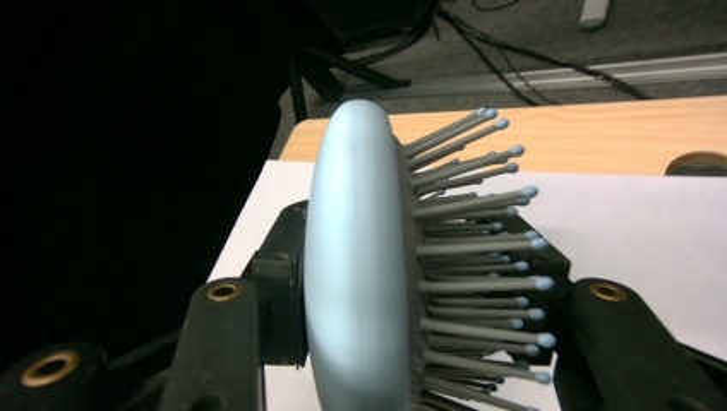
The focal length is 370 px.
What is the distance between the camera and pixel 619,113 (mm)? 378 mm
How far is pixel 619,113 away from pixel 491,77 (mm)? 1034 mm
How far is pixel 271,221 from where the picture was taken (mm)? 544 mm
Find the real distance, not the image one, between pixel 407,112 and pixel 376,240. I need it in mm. 1469 mm
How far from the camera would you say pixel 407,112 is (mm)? 1471 mm
